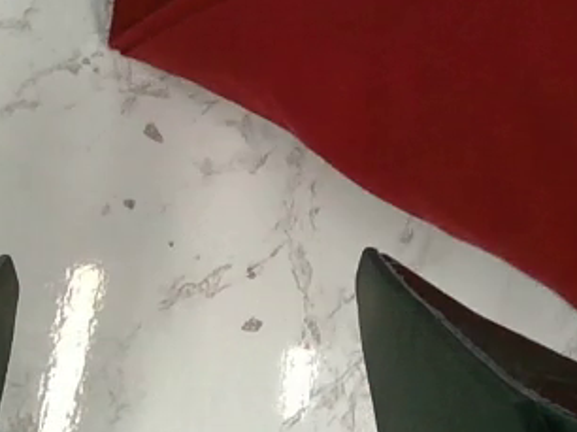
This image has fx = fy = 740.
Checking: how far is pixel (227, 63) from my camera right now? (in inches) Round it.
The camera is 11 in from pixel (227, 63).
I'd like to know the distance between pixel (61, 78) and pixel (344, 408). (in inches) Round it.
About 9 in, straight-line.
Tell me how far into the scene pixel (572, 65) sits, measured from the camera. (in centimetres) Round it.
Looks like 26 cm.
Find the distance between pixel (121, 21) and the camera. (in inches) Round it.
Maybe 12 in.
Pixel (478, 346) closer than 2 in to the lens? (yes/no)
No
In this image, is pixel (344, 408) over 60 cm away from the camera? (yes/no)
No
